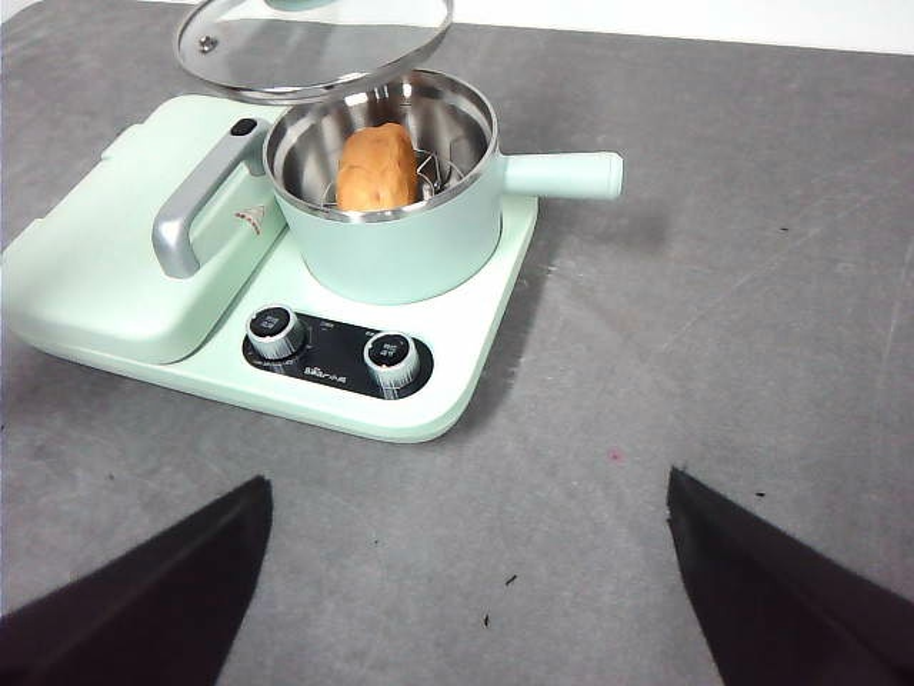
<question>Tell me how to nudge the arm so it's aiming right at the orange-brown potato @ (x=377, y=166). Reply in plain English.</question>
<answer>Move 2.3 in to the left and 1.1 in up.</answer>
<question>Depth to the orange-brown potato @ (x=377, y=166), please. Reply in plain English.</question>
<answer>Close to 16.2 in.</answer>
